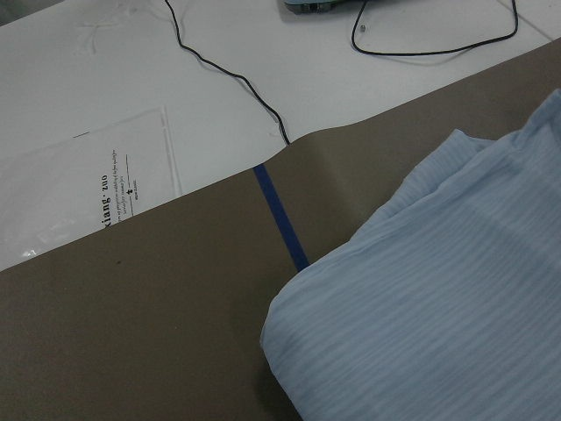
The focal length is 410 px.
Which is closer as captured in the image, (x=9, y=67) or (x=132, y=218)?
(x=132, y=218)

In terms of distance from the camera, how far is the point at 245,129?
1.733 ft

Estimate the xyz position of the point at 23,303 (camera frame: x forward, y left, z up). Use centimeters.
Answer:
(32.6, 20.7, -7.2)

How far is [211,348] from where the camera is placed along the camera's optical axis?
0.910 feet

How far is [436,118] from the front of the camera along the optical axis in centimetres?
34.7

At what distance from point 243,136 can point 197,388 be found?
33.3cm

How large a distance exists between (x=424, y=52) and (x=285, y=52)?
0.194m

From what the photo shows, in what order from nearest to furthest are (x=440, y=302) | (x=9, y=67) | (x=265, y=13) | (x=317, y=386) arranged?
1. (x=317, y=386)
2. (x=440, y=302)
3. (x=265, y=13)
4. (x=9, y=67)

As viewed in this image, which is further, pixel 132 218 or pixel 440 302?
pixel 132 218

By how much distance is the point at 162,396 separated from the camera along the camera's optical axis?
10.49 inches

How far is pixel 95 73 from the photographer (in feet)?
2.161

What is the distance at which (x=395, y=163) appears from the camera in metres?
0.331

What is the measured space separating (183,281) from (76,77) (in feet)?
1.689

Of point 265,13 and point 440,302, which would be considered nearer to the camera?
point 440,302

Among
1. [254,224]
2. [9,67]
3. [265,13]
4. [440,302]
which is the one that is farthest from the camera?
[9,67]

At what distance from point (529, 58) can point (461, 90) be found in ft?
0.228

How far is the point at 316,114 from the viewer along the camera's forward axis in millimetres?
520

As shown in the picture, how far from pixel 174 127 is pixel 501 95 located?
15.41 inches

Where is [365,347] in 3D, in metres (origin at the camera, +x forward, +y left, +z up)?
(0.236, -0.049, -0.078)

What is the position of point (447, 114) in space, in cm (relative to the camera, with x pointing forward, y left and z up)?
(34.7, -14.2, 8.4)

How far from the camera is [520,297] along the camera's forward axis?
251 mm

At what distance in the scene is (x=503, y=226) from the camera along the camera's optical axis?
0.285 m

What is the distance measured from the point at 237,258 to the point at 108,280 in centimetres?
10.6
